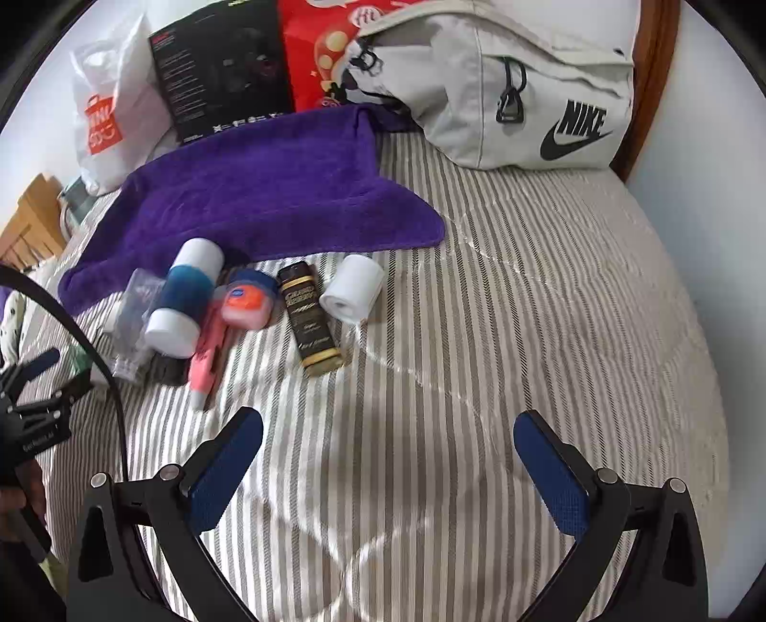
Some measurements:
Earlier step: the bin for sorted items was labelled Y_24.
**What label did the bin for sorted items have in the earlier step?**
Y_24

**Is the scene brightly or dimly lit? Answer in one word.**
Brightly

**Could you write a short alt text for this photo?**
A gripper reaches over a striped bed holding small toiletries, a purple towel and bags.

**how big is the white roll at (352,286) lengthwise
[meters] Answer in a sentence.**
The estimate for the length of the white roll at (352,286) is 0.042m.

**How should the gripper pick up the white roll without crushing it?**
Grip its sides gently

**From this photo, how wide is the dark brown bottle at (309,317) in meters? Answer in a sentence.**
From the image, the width of the dark brown bottle at (309,317) is estimated at 0.022m.

